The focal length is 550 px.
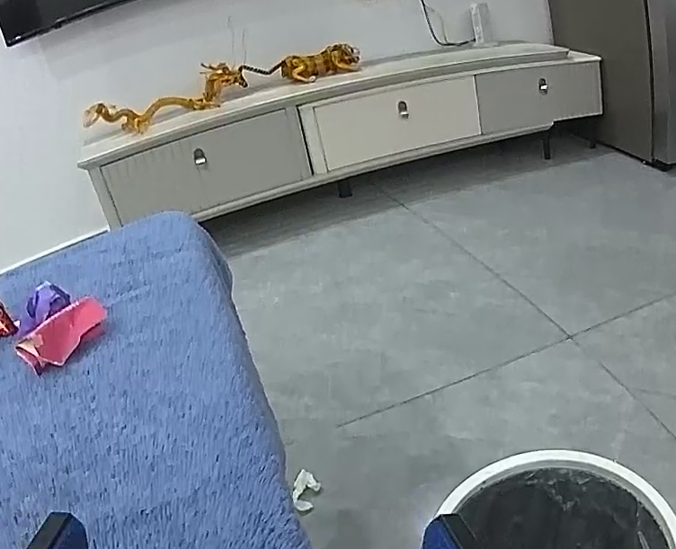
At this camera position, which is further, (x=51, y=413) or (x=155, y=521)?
(x=51, y=413)

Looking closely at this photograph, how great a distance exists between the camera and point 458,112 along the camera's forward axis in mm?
1760

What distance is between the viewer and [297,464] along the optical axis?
0.89 meters

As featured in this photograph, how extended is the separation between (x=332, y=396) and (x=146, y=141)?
909 mm

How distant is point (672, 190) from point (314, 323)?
133.3 cm

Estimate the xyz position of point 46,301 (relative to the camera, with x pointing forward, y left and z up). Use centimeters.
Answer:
(40.6, 23.6, -1.5)

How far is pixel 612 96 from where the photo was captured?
6.125 ft

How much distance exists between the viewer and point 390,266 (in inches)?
55.79

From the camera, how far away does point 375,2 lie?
5.896 feet

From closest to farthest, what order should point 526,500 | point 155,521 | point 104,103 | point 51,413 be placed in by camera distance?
point 155,521 → point 51,413 → point 526,500 → point 104,103

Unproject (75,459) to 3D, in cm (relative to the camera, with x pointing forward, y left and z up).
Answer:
(30.0, 16.2, -11.2)

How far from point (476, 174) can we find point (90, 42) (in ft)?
4.42

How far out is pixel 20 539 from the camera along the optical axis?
24.5cm

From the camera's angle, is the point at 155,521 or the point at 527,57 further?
the point at 527,57

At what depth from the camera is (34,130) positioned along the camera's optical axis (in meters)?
1.57

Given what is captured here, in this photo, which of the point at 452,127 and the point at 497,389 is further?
the point at 452,127

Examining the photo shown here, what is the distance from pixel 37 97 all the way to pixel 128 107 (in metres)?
0.31

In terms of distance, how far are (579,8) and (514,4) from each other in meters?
0.26

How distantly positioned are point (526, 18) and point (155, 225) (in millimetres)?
1976

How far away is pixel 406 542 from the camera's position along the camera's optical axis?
2.366 feet

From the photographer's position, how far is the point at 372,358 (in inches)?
43.72

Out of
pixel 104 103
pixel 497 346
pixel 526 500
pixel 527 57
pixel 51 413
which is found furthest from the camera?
pixel 527 57

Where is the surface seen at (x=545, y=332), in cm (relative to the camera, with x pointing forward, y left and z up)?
(109.0, -43.3, -10.6)
